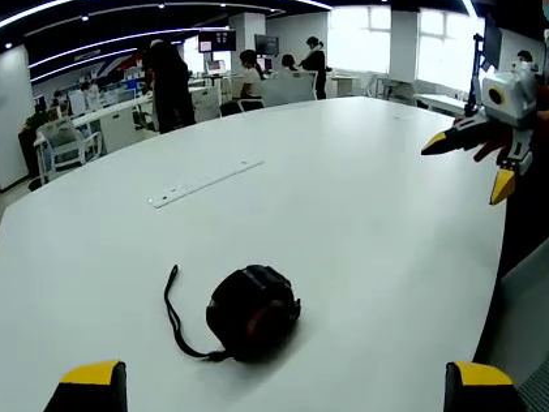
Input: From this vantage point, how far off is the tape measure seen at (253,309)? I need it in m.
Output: around 0.218 metres
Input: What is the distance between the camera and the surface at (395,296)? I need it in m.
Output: around 0.302 metres
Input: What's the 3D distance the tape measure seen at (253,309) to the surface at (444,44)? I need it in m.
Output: around 6.385 metres
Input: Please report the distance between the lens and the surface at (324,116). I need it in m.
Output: around 1.205 metres
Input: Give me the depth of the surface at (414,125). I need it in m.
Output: around 1.156 metres
